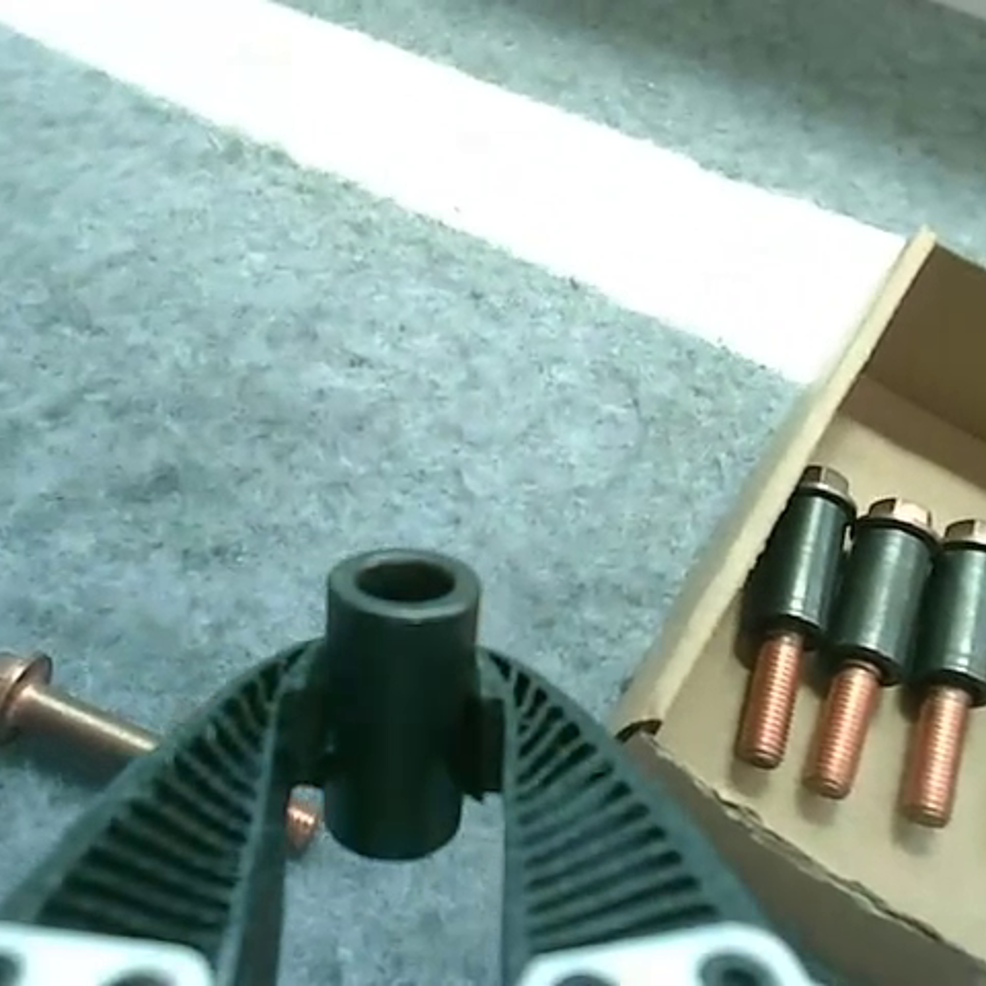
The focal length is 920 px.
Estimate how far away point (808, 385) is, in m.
0.263
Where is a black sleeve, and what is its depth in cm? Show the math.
Location: (401, 699)
Edges: (397, 549), (397, 859)
Size in the image = 859 − 549 = 310 px
Actual size ≈ 3.8 cm
Distance = focal length × actual size ÷ size in the image = 920 × 3.8 ÷ 310 = 11.3 cm
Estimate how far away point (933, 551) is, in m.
0.223
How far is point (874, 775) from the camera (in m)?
0.209
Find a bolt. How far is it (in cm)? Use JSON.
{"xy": [52, 711], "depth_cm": 18.7}
